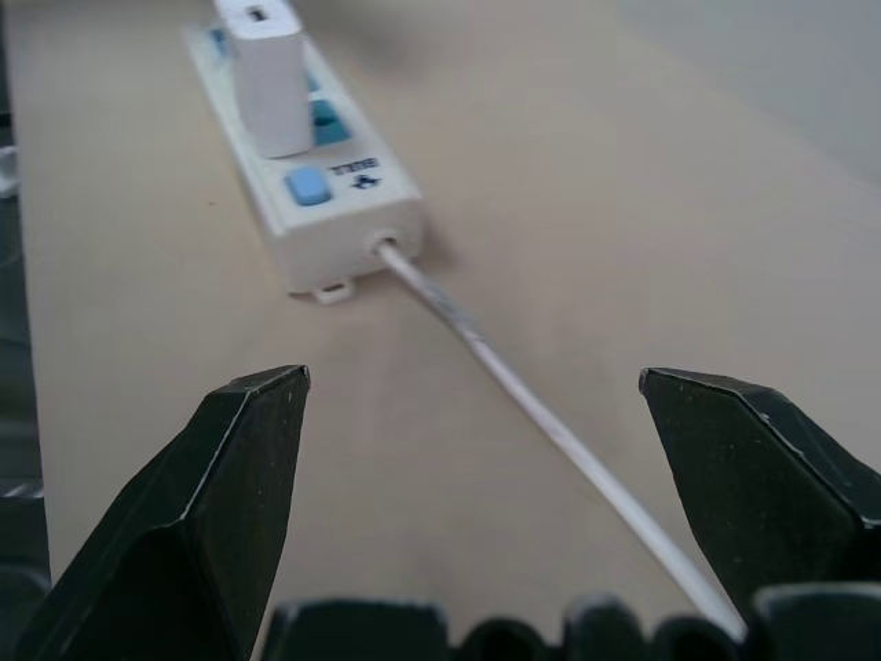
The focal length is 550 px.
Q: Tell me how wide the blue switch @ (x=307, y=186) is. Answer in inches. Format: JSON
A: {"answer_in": 0.6}
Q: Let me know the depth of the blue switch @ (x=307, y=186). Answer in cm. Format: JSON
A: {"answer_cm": 19.6}
